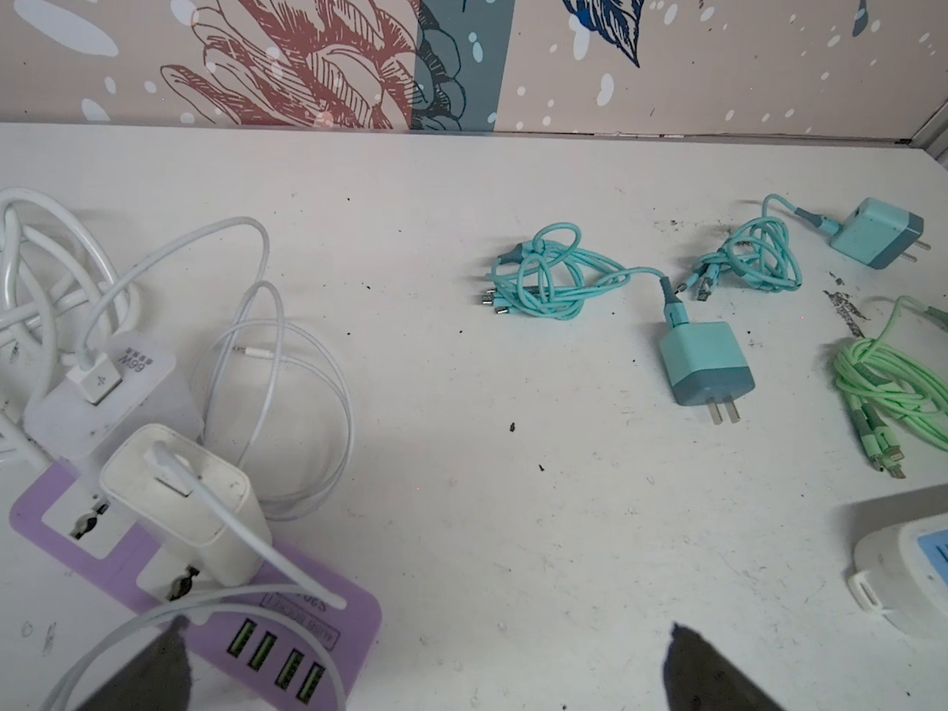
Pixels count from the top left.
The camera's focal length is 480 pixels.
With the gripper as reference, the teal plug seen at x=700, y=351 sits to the right.
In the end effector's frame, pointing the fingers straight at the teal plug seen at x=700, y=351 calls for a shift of 175 mm right and 36 mm down.
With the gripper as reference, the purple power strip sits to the left.
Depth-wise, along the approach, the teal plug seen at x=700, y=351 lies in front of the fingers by 216 mm.
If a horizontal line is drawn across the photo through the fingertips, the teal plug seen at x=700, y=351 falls above it.
